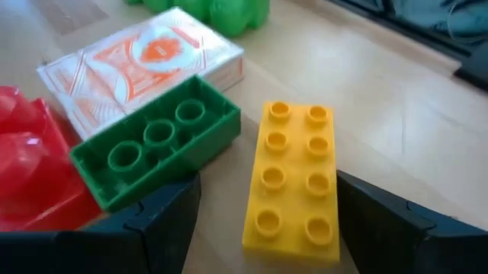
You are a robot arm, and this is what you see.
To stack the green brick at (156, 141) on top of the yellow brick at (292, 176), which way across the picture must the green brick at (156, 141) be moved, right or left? right
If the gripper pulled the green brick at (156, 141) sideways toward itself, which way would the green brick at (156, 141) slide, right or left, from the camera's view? right
